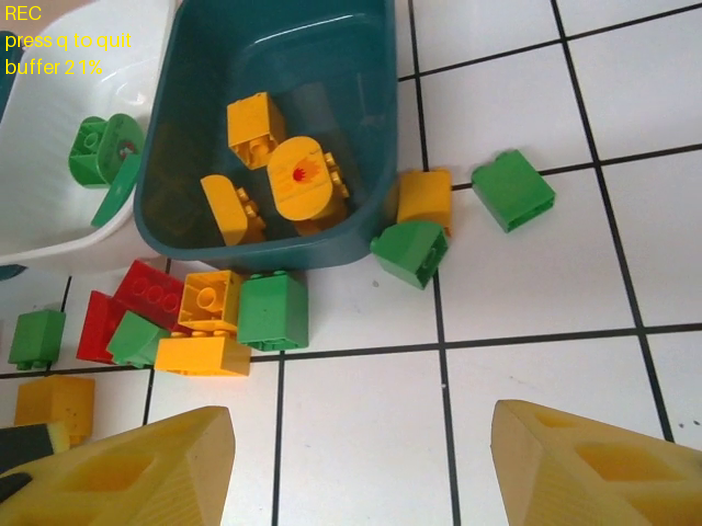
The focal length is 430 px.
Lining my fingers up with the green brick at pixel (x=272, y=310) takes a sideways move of 0.048m to the left.
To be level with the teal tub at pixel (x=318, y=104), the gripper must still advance 0.285m.
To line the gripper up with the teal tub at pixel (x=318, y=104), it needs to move 0.028m to the left.
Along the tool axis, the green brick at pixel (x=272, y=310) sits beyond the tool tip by 0.145m.
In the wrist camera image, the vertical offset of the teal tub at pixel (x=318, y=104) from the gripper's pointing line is 0.036m up.
